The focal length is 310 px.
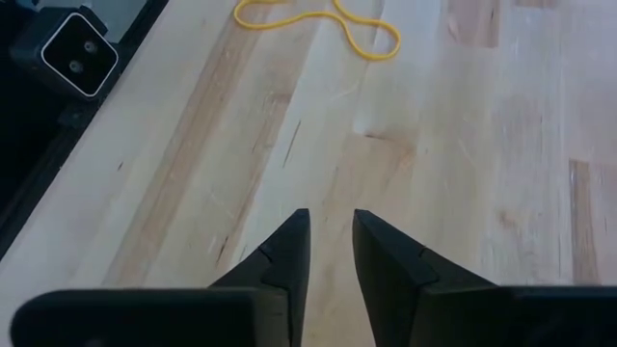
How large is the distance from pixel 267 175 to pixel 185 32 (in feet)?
0.50

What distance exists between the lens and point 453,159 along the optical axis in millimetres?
193

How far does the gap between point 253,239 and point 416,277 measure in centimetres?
13.3

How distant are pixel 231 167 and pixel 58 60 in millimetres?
130

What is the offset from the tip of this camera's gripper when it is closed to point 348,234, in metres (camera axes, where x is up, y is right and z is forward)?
(-0.017, 0.013, 0.071)

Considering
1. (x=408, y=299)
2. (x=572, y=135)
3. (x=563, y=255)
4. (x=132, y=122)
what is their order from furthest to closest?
1. (x=132, y=122)
2. (x=572, y=135)
3. (x=563, y=255)
4. (x=408, y=299)

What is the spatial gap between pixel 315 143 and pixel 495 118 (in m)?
0.12

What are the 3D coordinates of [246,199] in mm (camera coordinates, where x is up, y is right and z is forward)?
(-17, -38, 195)

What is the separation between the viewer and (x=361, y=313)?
163mm

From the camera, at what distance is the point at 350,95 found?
0.719 ft

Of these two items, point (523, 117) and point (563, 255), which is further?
point (523, 117)

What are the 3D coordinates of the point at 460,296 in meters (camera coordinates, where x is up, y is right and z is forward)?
(-0.020, 0.024, 0.050)

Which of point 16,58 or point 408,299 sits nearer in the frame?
point 408,299

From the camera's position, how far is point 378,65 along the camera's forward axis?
0.23 meters

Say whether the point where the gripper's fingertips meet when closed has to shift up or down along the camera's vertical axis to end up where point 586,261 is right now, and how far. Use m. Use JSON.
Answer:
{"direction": "down", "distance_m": 0.028}

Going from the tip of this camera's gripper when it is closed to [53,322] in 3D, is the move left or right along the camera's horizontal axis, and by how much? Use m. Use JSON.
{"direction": "left", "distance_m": 0.039}

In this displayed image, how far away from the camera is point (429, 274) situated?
6.5cm

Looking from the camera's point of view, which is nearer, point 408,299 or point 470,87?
point 408,299

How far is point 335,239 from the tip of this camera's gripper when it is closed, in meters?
0.07

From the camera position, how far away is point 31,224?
20.1 cm

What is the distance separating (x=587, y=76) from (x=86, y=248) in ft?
1.12

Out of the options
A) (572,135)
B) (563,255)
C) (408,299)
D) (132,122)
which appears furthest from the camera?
(132,122)

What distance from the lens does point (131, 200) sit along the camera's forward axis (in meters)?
0.20

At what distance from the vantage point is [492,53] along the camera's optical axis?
0.22m

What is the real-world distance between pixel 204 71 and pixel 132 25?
9.1 cm

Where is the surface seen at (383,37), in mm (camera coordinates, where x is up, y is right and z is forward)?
(103, 58, 238)

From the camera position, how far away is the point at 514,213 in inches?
6.95
